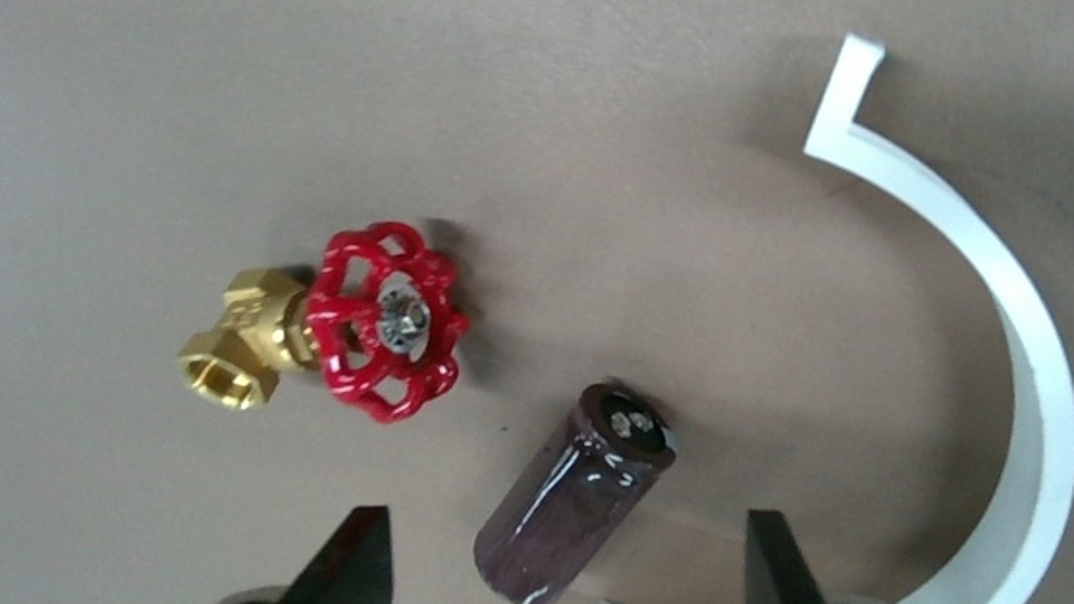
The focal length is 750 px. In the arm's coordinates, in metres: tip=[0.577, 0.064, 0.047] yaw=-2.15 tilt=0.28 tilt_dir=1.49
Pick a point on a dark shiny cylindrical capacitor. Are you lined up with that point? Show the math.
Dark shiny cylindrical capacitor: at (575, 493)
Spot straight below the gripper: (598, 500)
Gap right in the picture ≈ -0.006 m
Gap up in the picture ≈ 0.001 m
Picture right, in the arm's axes = (cos(yaw), sin(yaw)) = (cos(-2.15), sin(-2.15)) = (-0.547, -0.837)
Picture up, in the arm's axes = (-sin(yaw), cos(yaw)) = (0.837, -0.547)
Move = gap right * picture right + gap up * picture up = -0.006 * (-0.547, -0.837) + 0.001 * (0.837, -0.547) = (0.004, 0.004) m
New position = tip + move = (0.577, 0.064) + (0.004, 0.004) = (0.581, 0.068) m
Distance to move = sqrt(0.004^2 + 0.004^2) = 0.006 m
Lined up (within 0.02 m)? 0.006 < 0.02, so yes
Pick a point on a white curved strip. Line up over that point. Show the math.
White curved strip: at (1022, 386)
Spot straight below the gripper: (598, 500)
Gap right in the picture ≈ 0.100 m
Gap up in the picture ≈ 0.032 m
Picture right, in the arm's axes = (cos(yaw), sin(yaw)) = (cos(-2.15), sin(-2.15)) = (-0.547, -0.837)
Picture up, in the arm's axes = (-sin(yaw), cos(yaw)) = (0.837, -0.547)
Move = gap right * picture right + gap up * picture up = 0.100 * (-0.547, -0.837) + 0.032 * (0.837, -0.547) = (-0.028, -0.101) m
New position = tip + move = (0.577, 0.064) + (-0.028, -0.101) = (0.549, -0.037) m
Distance to move = sqrt((-0.028)^2 + (-0.101)^2) = 0.105 m
Already lined up (within 0.02 m)? 0.105 >= 0.02, so no
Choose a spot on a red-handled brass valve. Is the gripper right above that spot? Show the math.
Red-handled brass valve: at (338, 329)
Spot straight below the gripper: (598, 500)
Gap right in the picture ≈ -0.056 m
Gap up in the picture ≈ 0.048 m
Picture right, in the arm's axes = (cos(yaw), sin(yaw)) = (cos(-2.15), sin(-2.15)) = (-0.547, -0.837)
Picture up, in the arm's axes = (-sin(yaw), cos(yaw)) = (0.837, -0.547)
Move = gap right * picture right + gap up * picture up = -0.056 * (-0.547, -0.837) + 0.048 * (0.837, -0.547) = (0.071, 0.021) m
New position = tip + move = (0.577, 0.064) + (0.071, 0.021) = (0.648, 0.085) m
Distance to move = sqrt(0.071^2 + 0.021^2) = 0.074 m
Lined up (within 0.02 m)? 0.074 >= 0.02, so no
